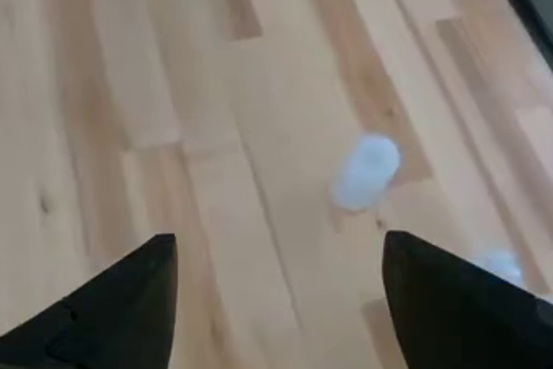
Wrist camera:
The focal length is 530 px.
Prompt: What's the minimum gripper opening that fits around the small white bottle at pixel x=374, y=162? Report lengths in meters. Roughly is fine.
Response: About 0.03 m, judging by the image.

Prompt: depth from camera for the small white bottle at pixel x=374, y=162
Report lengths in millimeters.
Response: Around 328 mm.

